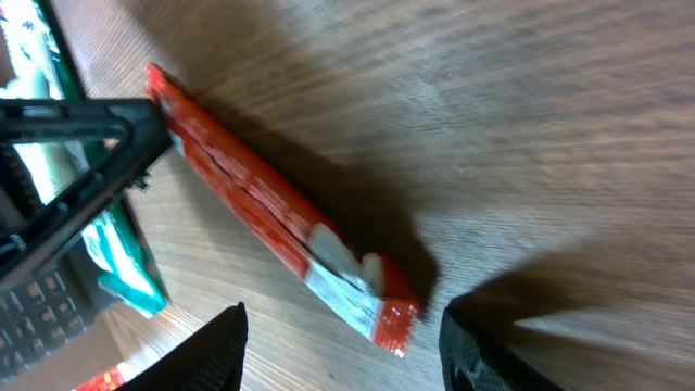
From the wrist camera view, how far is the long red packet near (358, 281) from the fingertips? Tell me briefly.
From the fingertips, the distance to the long red packet near (358, 281) comes to 1.3 centimetres.
